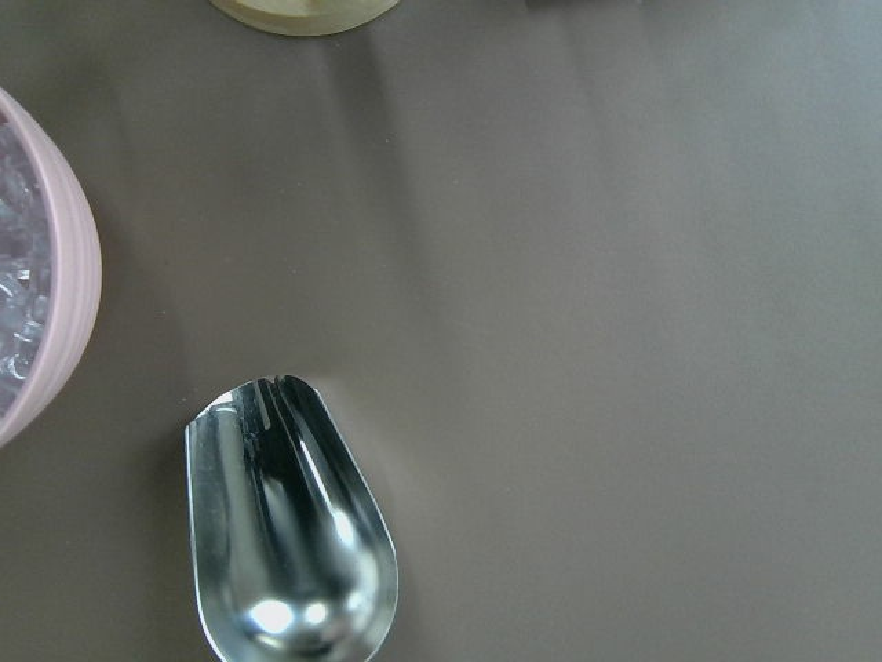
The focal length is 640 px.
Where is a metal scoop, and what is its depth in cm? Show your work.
Location: (295, 566)
Opposite edges: (190, 525), (380, 516)
Span in pixels = √((380 - 190)² + (525 - 516)²) = 190 px
Actual span ≈ 9.4 cm
Distance = focal length × actual span / span in pixels = 640 × 9.4 / 190 = 31.7 cm
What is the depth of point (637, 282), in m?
0.336
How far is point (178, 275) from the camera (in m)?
0.337
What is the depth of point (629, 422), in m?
0.338
